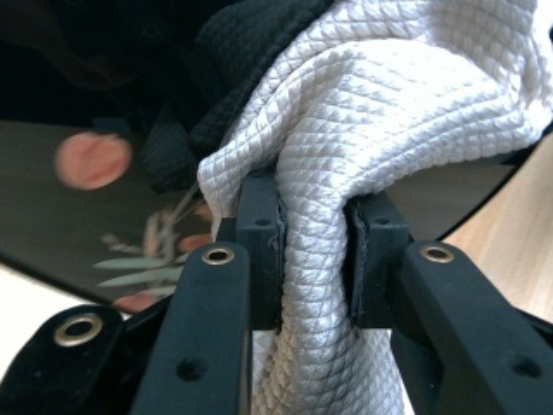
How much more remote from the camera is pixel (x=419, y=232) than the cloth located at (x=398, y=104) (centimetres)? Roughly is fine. 12 centimetres
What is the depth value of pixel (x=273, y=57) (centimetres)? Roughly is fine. 10 centimetres
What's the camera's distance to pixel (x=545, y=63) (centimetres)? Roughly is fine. 8 centimetres
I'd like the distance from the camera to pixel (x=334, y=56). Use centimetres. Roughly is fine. 9 centimetres
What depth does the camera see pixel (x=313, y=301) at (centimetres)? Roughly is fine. 8 centimetres
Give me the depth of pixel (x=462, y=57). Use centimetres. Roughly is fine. 8 centimetres
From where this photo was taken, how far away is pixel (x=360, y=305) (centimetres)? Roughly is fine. 9 centimetres
